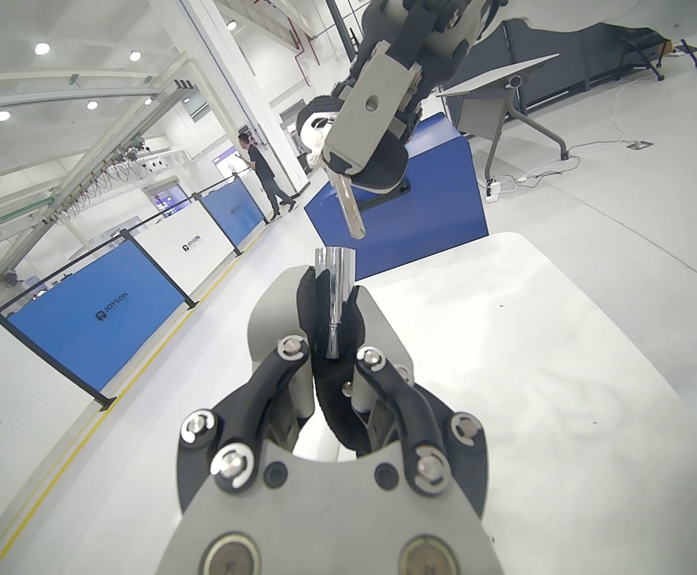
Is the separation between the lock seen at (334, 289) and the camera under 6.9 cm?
No
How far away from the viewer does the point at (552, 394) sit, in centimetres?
About 27.8 cm.
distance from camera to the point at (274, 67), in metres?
5.481 m from the camera.
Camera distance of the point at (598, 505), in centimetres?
Around 19.1 cm.
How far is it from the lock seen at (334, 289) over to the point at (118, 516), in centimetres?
They're about 202.6 cm apart.
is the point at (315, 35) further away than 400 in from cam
No
